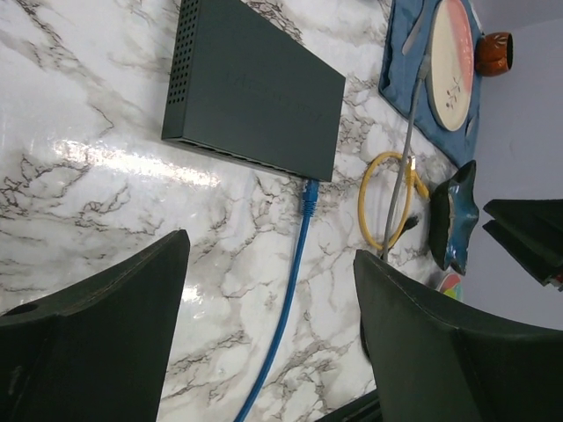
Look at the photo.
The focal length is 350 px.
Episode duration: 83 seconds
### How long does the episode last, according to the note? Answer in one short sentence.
The episode lasts 83 seconds.

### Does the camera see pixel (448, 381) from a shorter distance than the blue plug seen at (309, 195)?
yep

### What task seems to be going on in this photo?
plugging or unplugging a cable

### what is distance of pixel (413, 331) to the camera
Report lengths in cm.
8.0 centimetres

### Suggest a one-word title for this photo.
Connection

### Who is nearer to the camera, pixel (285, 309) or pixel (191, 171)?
pixel (191, 171)

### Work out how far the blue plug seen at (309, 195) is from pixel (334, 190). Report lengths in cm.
6.4 centimetres

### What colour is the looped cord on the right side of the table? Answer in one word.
yellow

